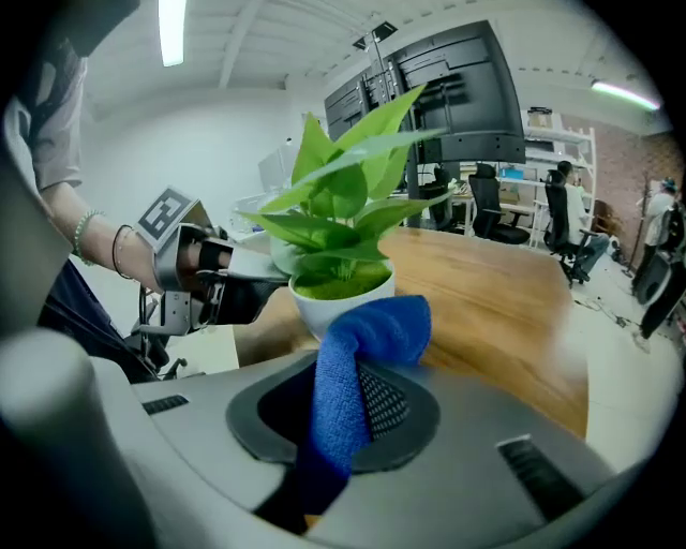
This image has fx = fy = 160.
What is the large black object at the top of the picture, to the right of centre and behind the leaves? A large display screen on a stand
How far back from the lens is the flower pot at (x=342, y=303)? Close to 12.5 cm.
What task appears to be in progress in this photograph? It appears that a plant is being wiped with a cloth.
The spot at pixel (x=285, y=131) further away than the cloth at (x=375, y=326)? yes
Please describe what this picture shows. A wide-angle view shows a gripper holding a blue cloth beside a potted green plant on a wooden table, with a person wearing a device on the left and an office-like workspace with chairs, shelves and other people behind.
